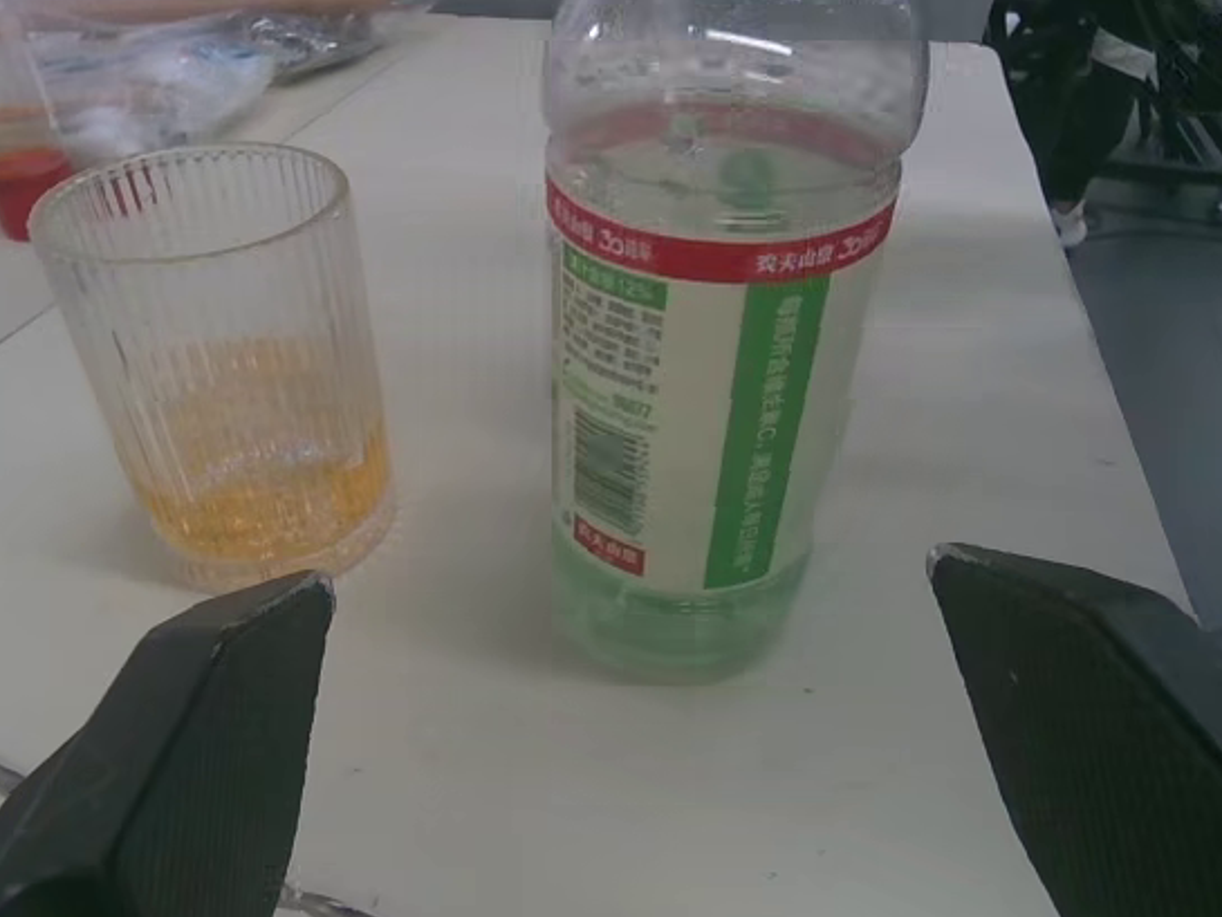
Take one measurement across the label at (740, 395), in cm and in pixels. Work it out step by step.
Actual size: about 5.7 cm
Edge pixels: (557, 383), (846, 402)
Apparent size = sqrt((846 - 557)^2 + (402 - 383)^2) = 290 px
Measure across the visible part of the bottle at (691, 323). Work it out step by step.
Actual size: about 5.7 cm
Edge pixels: (554, 323), (862, 323)
Apparent size = 862 - 554 = 308 px
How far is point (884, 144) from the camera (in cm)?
14.3
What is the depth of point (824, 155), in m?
0.142
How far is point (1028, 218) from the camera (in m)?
0.393
